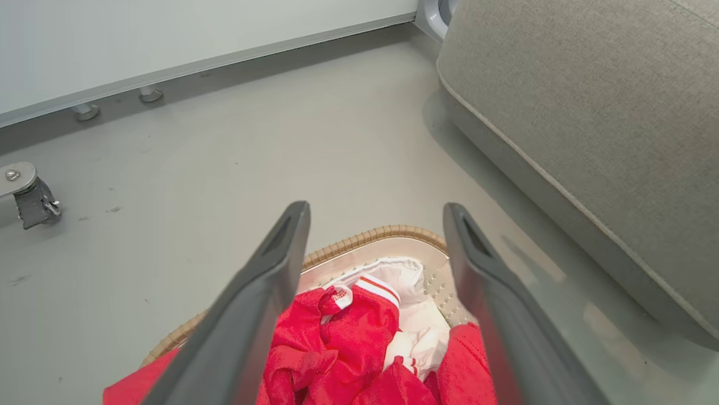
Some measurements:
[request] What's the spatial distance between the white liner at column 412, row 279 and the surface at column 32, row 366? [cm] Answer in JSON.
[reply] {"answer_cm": 43.0}
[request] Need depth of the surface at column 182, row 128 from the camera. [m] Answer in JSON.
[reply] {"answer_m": 0.555}
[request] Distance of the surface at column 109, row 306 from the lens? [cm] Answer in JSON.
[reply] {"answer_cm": 39.5}
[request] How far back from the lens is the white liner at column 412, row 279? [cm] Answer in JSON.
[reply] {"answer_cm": 34.0}
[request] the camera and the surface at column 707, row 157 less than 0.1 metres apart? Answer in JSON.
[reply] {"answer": false}
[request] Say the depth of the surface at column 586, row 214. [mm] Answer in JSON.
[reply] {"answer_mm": 391}
